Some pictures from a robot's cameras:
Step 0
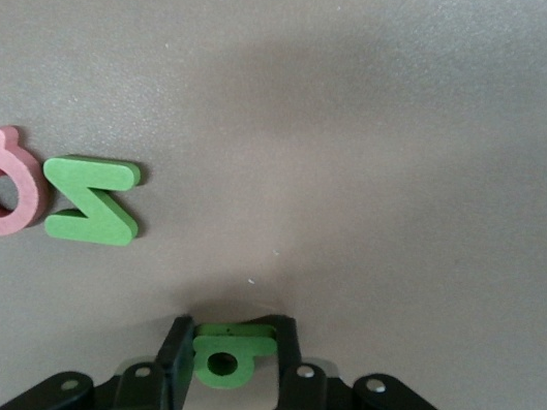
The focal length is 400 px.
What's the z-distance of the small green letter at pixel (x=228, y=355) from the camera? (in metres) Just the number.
0.161
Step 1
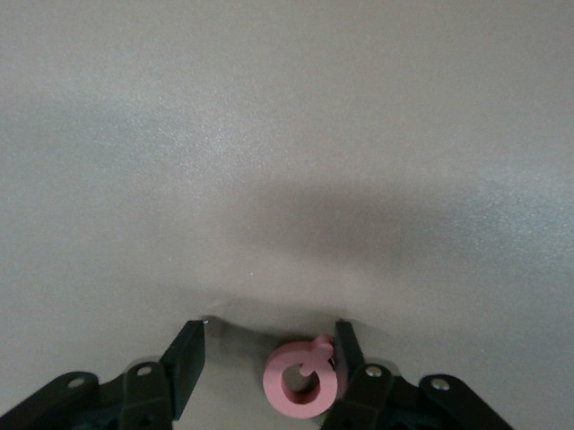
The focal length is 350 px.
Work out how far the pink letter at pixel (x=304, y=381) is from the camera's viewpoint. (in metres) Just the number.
0.160
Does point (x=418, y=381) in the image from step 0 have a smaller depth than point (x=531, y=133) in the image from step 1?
No
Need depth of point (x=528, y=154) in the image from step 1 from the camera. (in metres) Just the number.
0.143
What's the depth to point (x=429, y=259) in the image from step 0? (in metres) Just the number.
0.154
